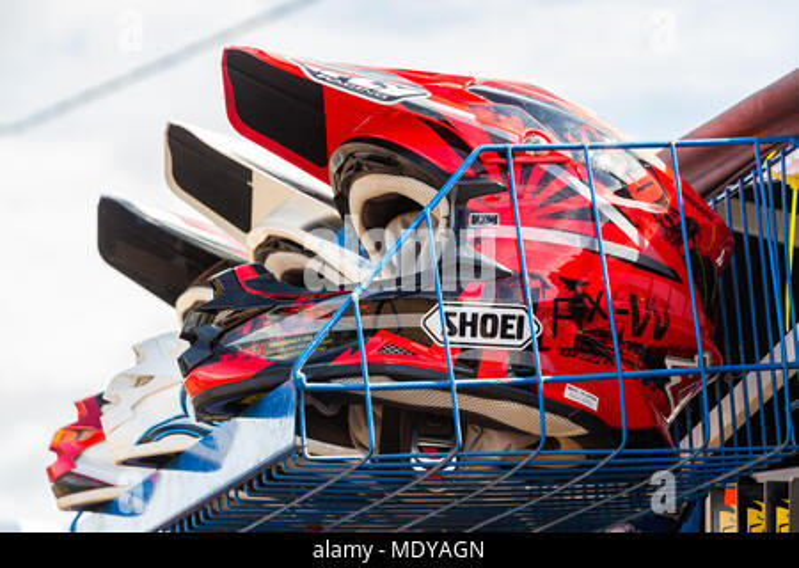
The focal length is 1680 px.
Work out how far the white motocross helmet at (151, 407) is from the camera's viewpoint. Answer in a sentence.
The white motocross helmet at (151, 407) sits 1.7 meters from the camera.
Work out how far the motocross helmet at (476, 222) is from the camera's viewpoint. Answer in a sentence.
The motocross helmet at (476, 222) sits 1.2 meters from the camera.
Work out how far pixel (544, 313) is from the camera's viewpoint. Answer in a sentence.
Pixel (544, 313) sits 1.2 meters from the camera.
Work out how far pixel (190, 244) is from the camera's viewpoint. Answer in a sentence.
Pixel (190, 244) sits 1.8 meters from the camera.
Work out how far pixel (347, 194) is from the camera's viewpoint. Answer in a sentence.
Pixel (347, 194) sits 1.3 meters from the camera.
Work out how far pixel (586, 290) is from the camera's viewpoint. Answer in a sentence.
Pixel (586, 290) sits 1.2 meters from the camera.
